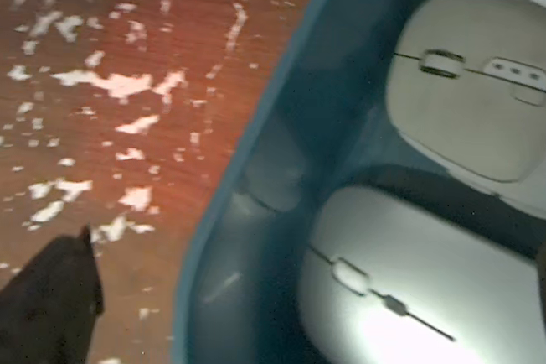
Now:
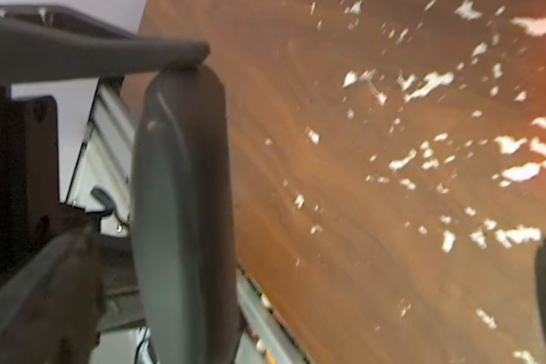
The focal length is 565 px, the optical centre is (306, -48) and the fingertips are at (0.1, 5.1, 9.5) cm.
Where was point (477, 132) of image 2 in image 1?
[16, 186]
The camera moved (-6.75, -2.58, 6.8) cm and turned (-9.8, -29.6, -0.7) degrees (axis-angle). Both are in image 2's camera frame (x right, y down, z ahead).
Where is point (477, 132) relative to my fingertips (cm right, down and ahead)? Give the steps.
Same point in image 1: (16, 186)
Lens distortion: small
Corrected for the turn = (16, 186) rotated by (9.8, 29.6, 0.7) degrees = (334, 58)
Shift in x = 334 - 477 = -143 px
Pixels from centre = 334 - 306 = 28 px
Depth = (focal length * move right - pixels from centre * move ahead) / shift = (565 * (-6.75) - 28 * 6.8) / (-143) = (-3813.75 - 190.4) / (-143) = -4004.15 / (-143) = 28.0 cm
Right of the camera ≈ 8.5 cm
Down from the camera ≈ 8.3 cm
From the fingertips = (right, down, depth) - fingertips = (8.5, 8.3, 28.0) - (0.1, 5.1, 9.5) = (8.4, 3.2, 18.5) cm
Between the fingers? no
